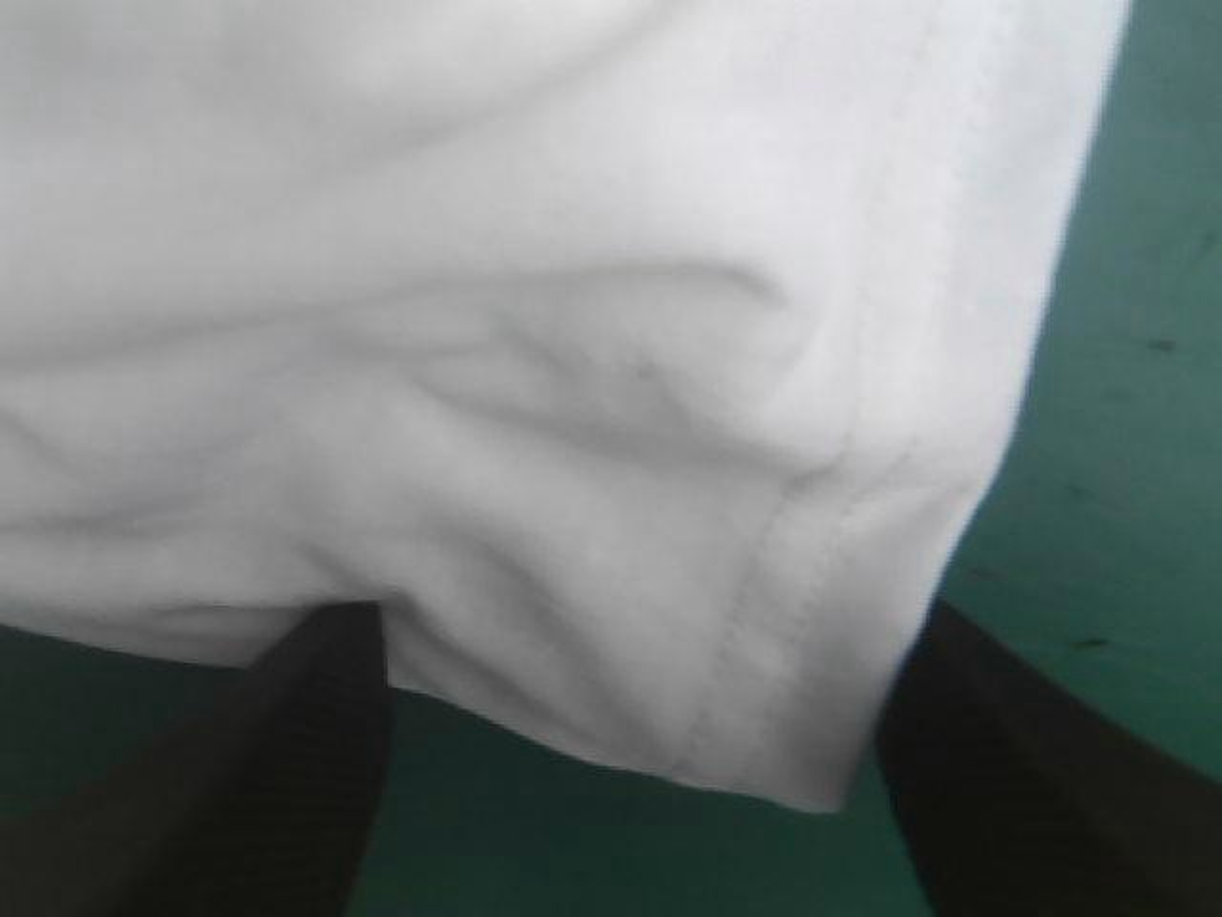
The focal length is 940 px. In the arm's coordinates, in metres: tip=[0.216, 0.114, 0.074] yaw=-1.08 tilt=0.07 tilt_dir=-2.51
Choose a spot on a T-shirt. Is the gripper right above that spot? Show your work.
T-shirt: pixel (573, 383)
Going straight down, the gripper lands at: (619, 662)
Offset right in the picture ~ -0.006 m
Offset up in the picture ~ 0.043 m
Picture right, in the arm's axes = (cos(yaw), sin(yaw)) = (cos(-1.08), sin(-1.08)) = (0.471, -0.882)
Picture up, in the arm's axes = (-sin(yaw), cos(yaw)) = (0.882, 0.471)
Move = offset right * picture right + offset up * picture up = -0.006 * (0.471, -0.882) + 0.043 * (0.882, 0.471) = (0.035, 0.026) m
Target = tip + move = (0.216, 0.114) + (0.035, 0.026) = (0.251, 0.140) m
Length of the move = sqrt(0.035**2 + 0.026**2) = 0.044 m
Lined up (within 0.02 m)? 0.044 >= 0.02, so no
